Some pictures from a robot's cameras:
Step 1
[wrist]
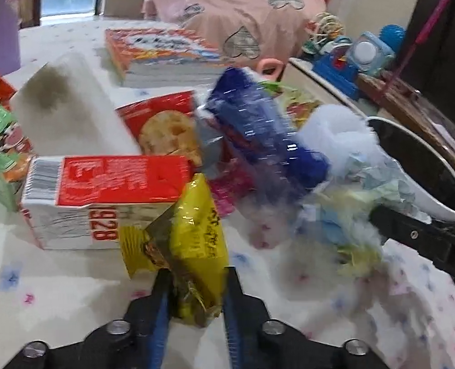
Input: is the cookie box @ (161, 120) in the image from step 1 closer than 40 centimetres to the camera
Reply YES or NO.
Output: YES
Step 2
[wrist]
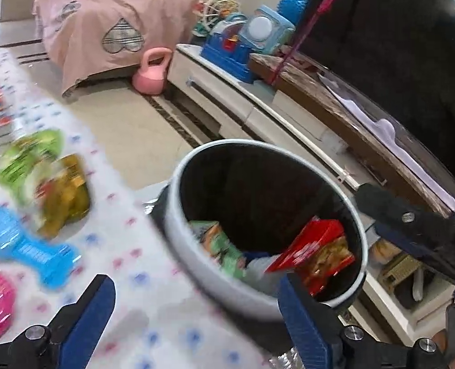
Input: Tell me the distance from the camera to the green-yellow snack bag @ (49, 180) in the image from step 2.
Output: That's 17.7 centimetres.
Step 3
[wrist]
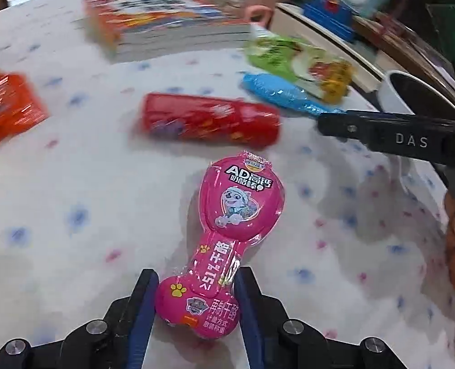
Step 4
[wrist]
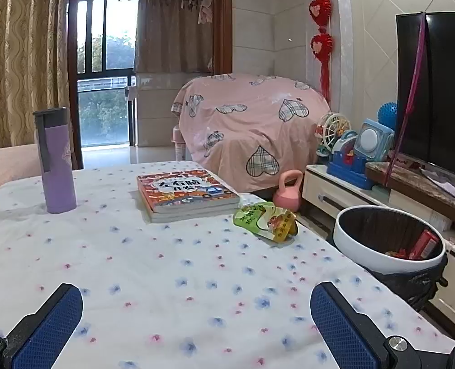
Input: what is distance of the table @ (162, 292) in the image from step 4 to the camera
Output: 28.6 centimetres.
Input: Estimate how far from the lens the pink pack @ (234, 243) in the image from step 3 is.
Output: The depth is 12.8 centimetres.
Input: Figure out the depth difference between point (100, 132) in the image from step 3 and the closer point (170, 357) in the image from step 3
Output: About 7.1 centimetres.
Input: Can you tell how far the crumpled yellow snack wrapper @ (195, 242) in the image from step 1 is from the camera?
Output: Around 10.3 centimetres.
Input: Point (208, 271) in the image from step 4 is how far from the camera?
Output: Looks like 33.3 centimetres.
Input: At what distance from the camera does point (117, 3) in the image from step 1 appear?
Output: Point (117, 3) in the image from step 1 sits about 267.1 centimetres away.
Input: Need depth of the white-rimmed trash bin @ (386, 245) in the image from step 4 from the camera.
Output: It's roughly 48.1 centimetres from the lens.
